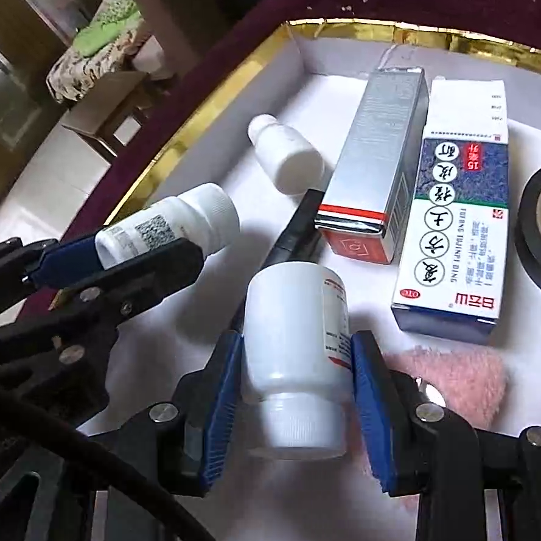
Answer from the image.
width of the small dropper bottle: 24 mm.
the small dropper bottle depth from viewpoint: 160 mm.
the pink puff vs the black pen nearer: The pink puff.
